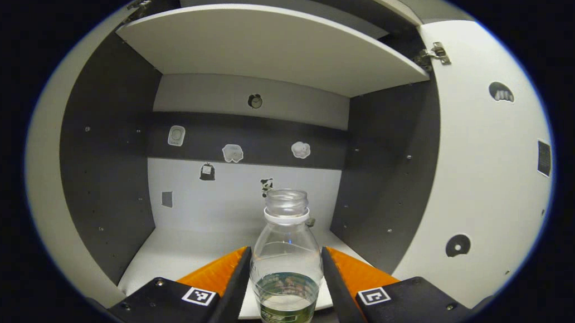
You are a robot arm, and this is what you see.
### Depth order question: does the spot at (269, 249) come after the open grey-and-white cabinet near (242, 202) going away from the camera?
Nope.

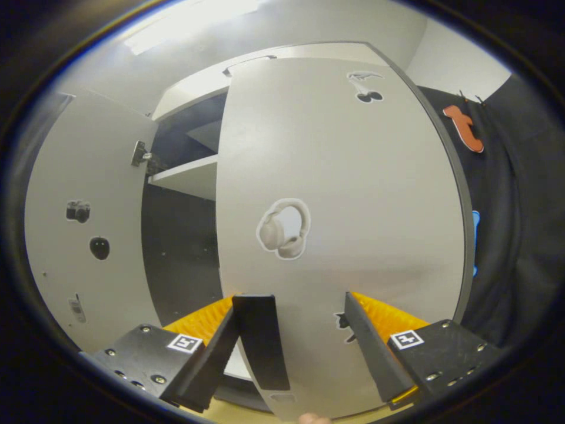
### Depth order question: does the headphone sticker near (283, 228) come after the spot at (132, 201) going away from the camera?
Nope.

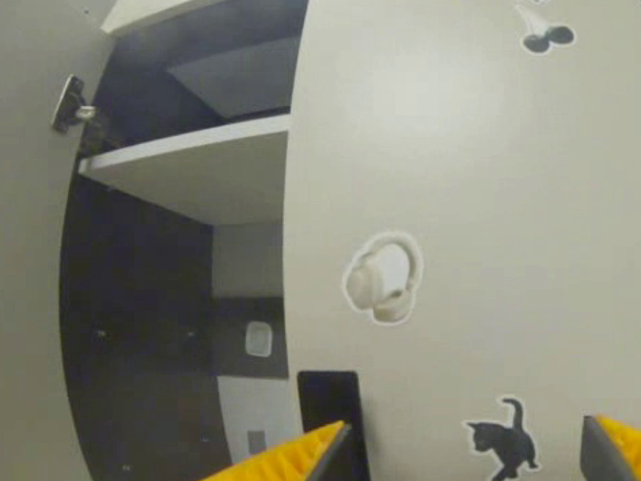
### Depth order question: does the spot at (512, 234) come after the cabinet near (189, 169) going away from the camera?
Nope.

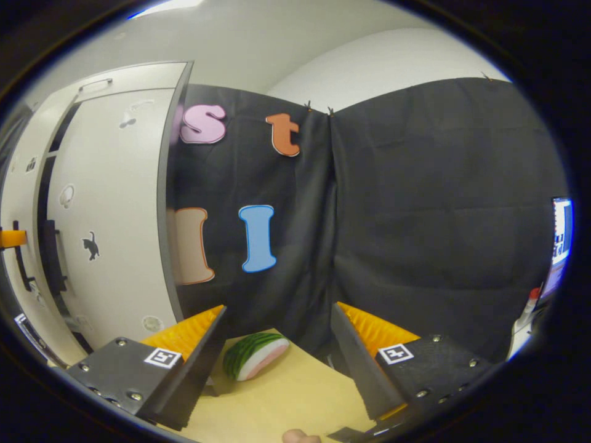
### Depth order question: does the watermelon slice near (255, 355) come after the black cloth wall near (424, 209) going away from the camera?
Nope.

